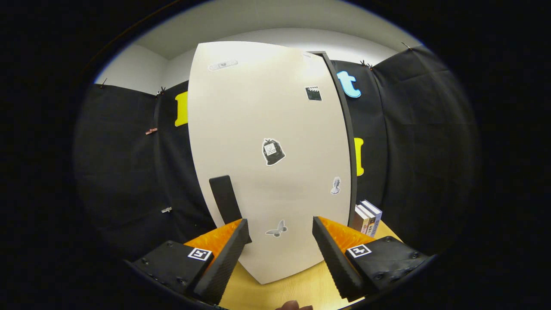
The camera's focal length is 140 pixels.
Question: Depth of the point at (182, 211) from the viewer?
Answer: Around 29.8 inches.

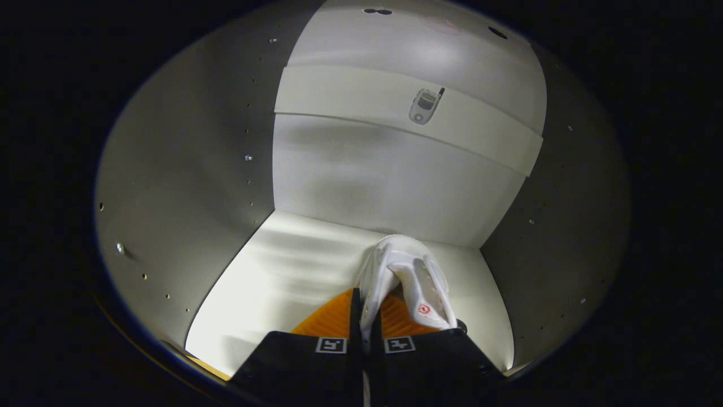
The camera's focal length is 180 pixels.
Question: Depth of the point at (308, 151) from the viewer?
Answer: Around 8.0 inches.

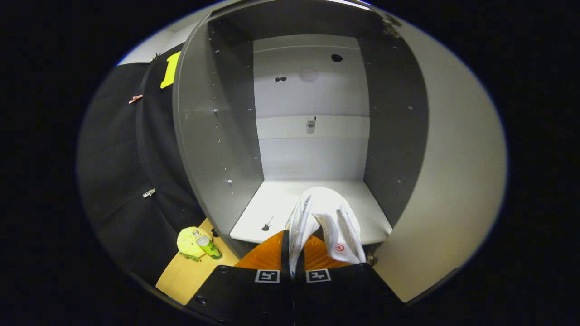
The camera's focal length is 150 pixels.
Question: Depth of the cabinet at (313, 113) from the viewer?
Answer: Around 16.0 inches.

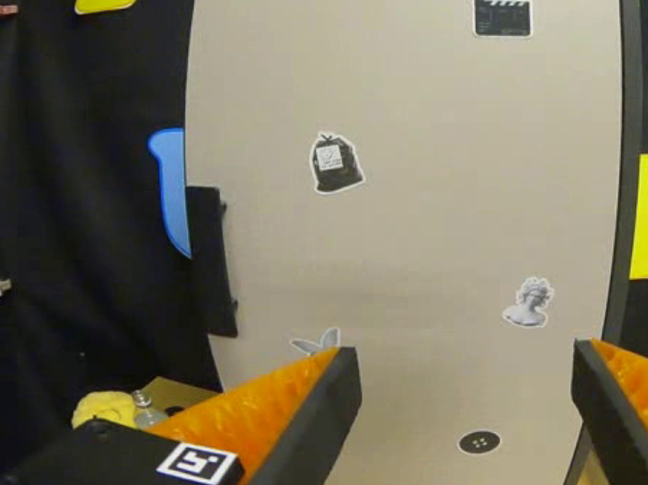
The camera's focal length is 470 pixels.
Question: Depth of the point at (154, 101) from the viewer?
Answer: Around 31.3 inches.

